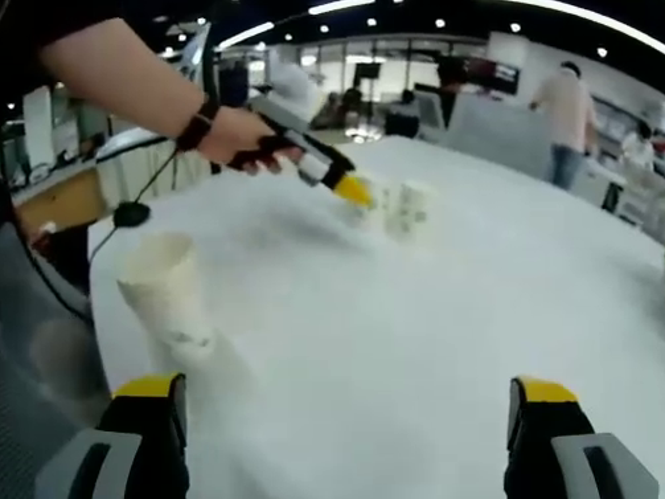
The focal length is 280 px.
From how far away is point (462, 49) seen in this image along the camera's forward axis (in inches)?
153.63

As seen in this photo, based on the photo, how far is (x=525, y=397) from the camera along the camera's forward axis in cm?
7.3

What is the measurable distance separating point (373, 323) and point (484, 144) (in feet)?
3.40

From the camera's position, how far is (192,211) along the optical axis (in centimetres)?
48.8

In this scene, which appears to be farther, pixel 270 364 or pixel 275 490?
pixel 270 364

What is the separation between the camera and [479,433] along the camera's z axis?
6.41 inches

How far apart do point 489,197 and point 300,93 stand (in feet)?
1.66

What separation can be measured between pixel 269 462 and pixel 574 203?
3.346ft

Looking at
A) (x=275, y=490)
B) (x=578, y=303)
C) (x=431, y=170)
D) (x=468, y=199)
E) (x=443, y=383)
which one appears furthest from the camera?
(x=431, y=170)

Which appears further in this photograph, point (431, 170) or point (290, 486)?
point (431, 170)

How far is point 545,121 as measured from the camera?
0.75m

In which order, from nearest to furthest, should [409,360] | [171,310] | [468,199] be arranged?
[171,310]
[409,360]
[468,199]

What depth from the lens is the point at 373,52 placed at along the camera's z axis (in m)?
4.54

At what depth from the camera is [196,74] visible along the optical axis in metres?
0.49

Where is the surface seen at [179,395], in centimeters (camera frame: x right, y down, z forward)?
(-6.1, 5.7, 8.8)

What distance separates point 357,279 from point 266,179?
0.41 meters

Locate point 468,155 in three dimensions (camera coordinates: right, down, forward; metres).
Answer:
(0.560, -0.394, 1.024)

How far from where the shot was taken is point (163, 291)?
165 millimetres

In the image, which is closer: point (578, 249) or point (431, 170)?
point (578, 249)

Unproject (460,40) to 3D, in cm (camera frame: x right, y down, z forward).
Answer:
(236.1, -399.9, 382.0)

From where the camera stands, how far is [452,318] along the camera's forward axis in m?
0.27

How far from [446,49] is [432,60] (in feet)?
1.21

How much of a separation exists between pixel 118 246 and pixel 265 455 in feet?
1.39
